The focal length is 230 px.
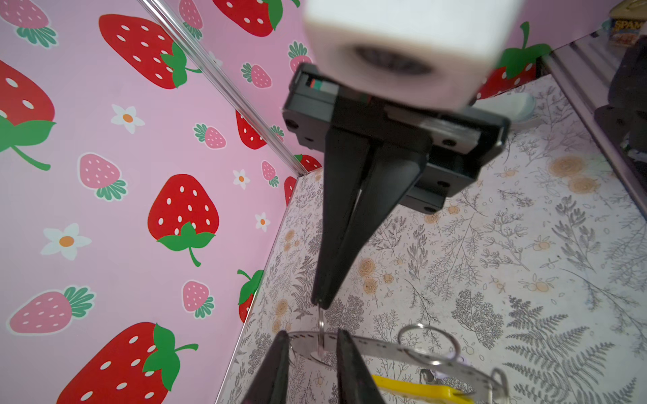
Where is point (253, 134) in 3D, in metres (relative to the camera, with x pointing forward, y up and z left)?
(0.808, 0.260, 0.216)

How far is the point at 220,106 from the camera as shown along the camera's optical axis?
0.722 metres

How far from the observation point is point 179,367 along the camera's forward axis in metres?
0.514

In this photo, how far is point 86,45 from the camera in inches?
19.43

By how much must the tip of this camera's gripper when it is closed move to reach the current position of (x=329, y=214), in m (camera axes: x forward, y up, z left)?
(0.014, 0.050, -0.008)

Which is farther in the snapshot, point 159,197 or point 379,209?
point 159,197

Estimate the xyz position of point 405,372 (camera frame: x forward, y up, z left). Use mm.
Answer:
(336, -223, -136)

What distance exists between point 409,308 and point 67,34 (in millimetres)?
846

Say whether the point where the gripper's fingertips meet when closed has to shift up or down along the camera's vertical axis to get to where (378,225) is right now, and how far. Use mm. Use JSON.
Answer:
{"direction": "up", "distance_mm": 45}

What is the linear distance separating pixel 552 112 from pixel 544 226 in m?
0.233

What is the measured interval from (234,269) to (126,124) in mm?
424

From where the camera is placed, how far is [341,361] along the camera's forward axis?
0.075 m

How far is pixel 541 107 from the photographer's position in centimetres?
43.4

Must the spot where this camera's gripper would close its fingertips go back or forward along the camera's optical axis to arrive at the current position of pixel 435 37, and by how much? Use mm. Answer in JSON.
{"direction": "back", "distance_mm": 50}

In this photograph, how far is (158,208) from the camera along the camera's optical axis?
0.542 meters

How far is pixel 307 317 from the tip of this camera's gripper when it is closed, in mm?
439

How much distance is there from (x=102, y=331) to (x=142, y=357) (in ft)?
0.299

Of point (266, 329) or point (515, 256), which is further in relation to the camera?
point (266, 329)

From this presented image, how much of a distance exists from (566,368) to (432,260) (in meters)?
0.187

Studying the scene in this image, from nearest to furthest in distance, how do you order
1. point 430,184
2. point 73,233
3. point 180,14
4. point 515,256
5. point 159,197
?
1. point 430,184
2. point 515,256
3. point 73,233
4. point 159,197
5. point 180,14

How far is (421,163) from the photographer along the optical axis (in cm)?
9.7

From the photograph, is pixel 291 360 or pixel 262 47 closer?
pixel 291 360

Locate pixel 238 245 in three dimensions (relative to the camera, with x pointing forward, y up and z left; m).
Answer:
(0.681, -0.095, 0.227)

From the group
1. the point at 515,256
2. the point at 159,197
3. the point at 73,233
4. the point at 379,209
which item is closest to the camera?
the point at 379,209

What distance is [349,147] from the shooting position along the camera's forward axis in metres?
0.104

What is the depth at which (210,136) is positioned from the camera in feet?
2.217

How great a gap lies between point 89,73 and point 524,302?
882 millimetres
